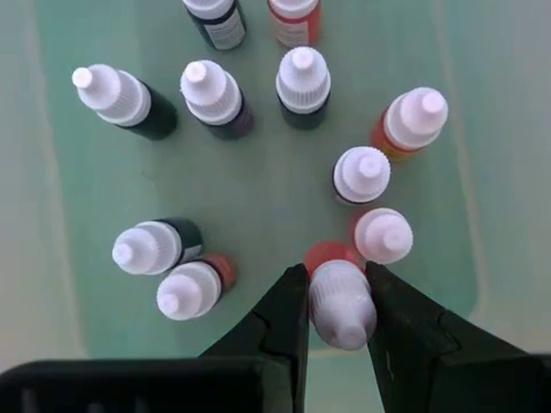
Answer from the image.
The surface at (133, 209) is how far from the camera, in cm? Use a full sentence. The camera is separated from the surface at (133, 209) by 16.0 cm.
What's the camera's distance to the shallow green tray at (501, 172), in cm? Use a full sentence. The shallow green tray at (501, 172) is at a depth of 14.6 cm.
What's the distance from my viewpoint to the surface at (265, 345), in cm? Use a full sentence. Relative to the camera, the surface at (265, 345) sits at a depth of 6.1 cm.
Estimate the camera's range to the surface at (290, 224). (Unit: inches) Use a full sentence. The range from the camera to the surface at (290, 224) is 6.0 in.
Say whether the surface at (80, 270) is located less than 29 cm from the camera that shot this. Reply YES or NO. YES
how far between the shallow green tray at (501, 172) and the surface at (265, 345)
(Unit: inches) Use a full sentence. The shallow green tray at (501, 172) and the surface at (265, 345) are 5.2 in apart.
